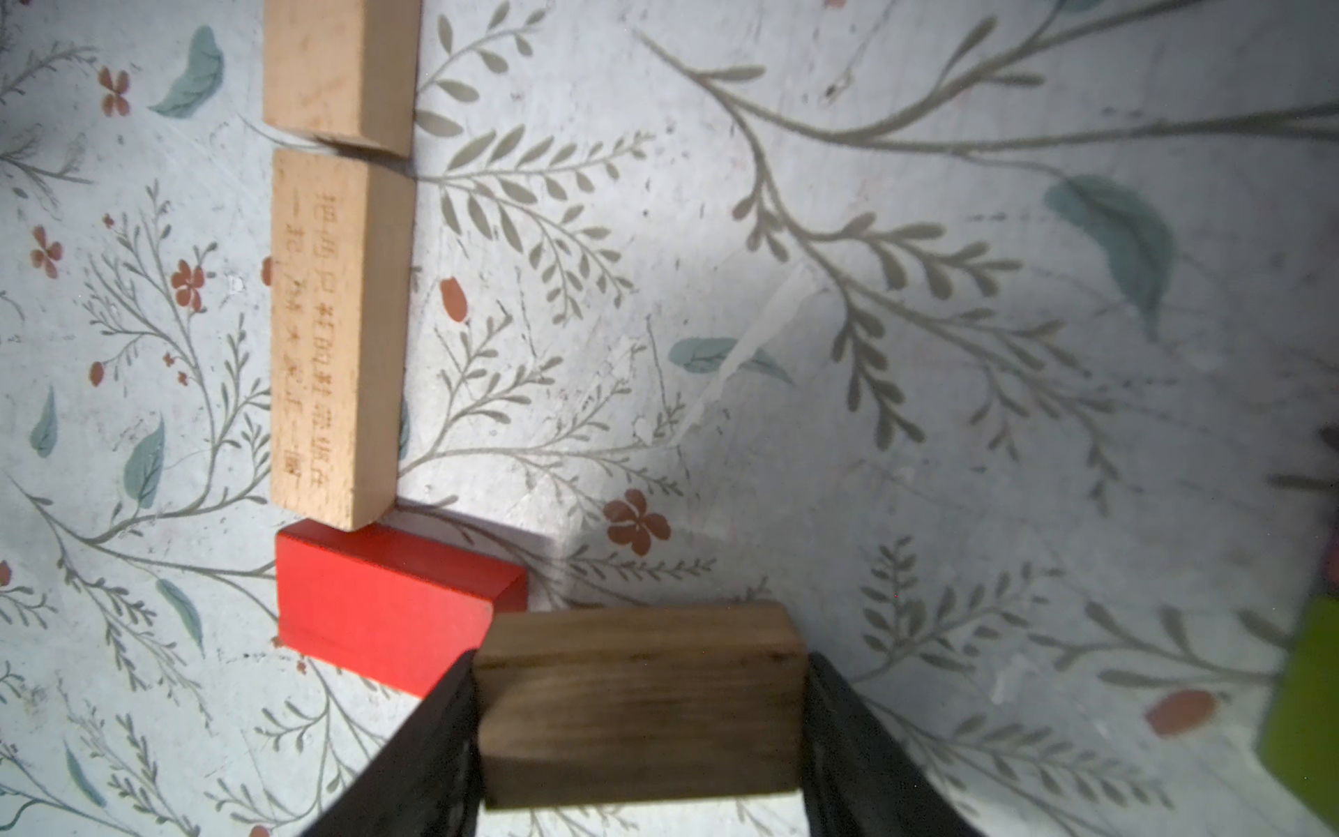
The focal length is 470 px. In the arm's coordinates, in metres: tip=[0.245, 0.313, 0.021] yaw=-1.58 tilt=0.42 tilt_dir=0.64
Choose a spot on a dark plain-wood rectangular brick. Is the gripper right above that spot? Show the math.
Dark plain-wood rectangular brick: pixel (641, 705)
Going straight down, the gripper lands at: (651, 678)
Error right in the image ~ 0.002 m
Error up in the image ~ 0.007 m (measured parallel to the ground, though from here the point appears below the landing spot)
Image right, in the arm's axes = (cos(yaw), sin(yaw)) = (cos(-1.58), sin(-1.58)) = (-0.009, -1.000)
Image up, in the arm's axes = (-sin(yaw), cos(yaw)) = (1.000, -0.009)
Move = error right * image right + error up * image up = 0.002 * (-0.009, -1.000) + 0.007 * (1.000, -0.009) = (0.007, -0.002) m
New position = tip + move = (0.245, 0.313) + (0.007, -0.002) = (0.252, 0.311) m
Length of the move = sqrt(0.007**2 + (-0.002)**2) = 0.007 m
Lined up (within 0.02 m)? 0.007 < 0.02, so yes
